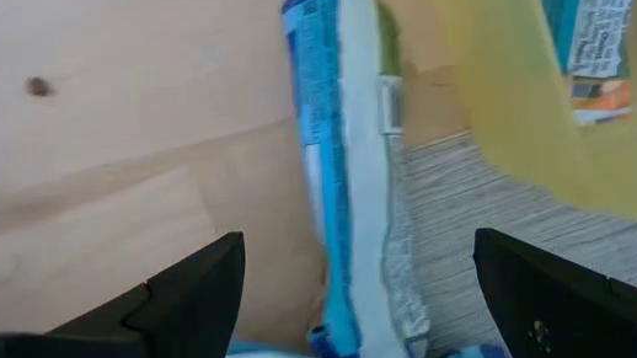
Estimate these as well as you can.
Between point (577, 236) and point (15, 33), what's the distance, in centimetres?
approx. 22.4 centimetres
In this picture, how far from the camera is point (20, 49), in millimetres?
approx. 147 millimetres
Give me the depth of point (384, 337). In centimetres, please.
approx. 12.6 centimetres
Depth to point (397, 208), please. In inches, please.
approx. 5.2 inches
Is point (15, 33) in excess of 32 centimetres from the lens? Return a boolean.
false
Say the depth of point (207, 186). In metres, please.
approx. 0.148 metres
